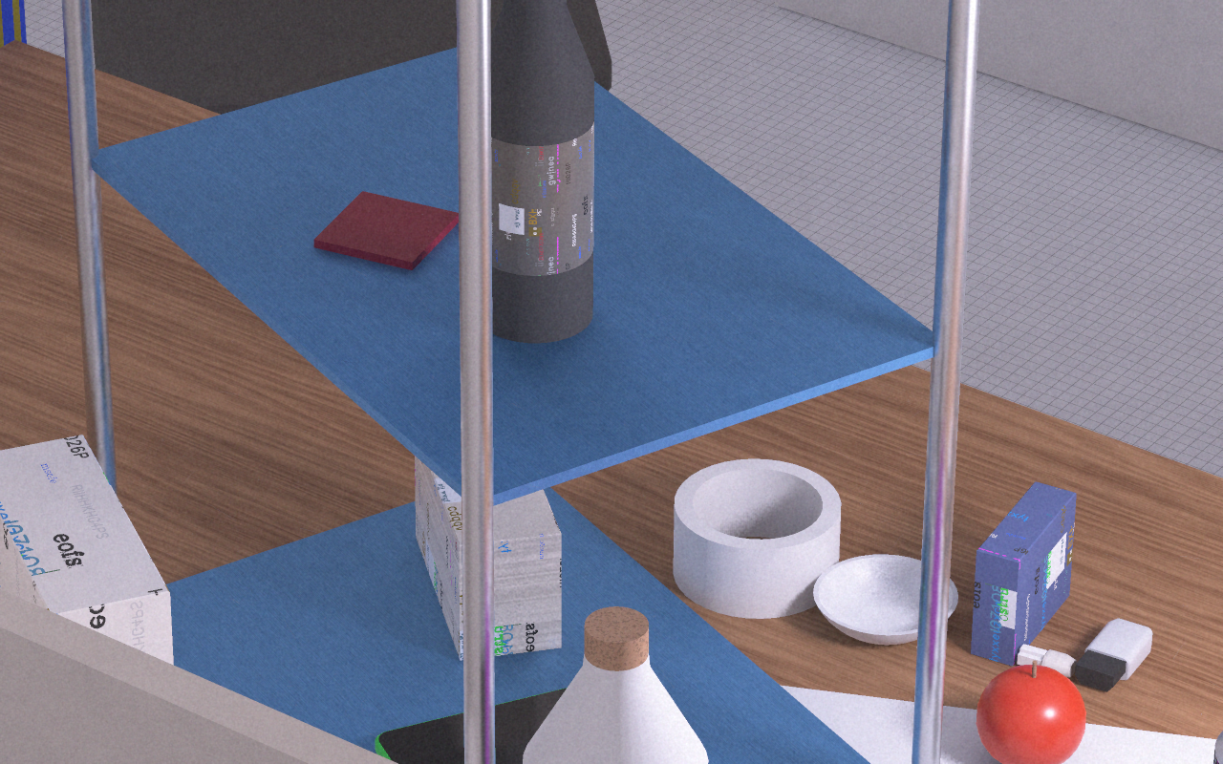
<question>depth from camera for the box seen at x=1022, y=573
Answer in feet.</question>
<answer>9.0</answer>
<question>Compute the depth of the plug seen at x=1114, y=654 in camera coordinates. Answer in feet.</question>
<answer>9.0</answer>
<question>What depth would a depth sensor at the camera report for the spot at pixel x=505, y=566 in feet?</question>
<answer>9.0</answer>
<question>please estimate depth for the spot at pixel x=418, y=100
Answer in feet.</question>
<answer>8.9</answer>
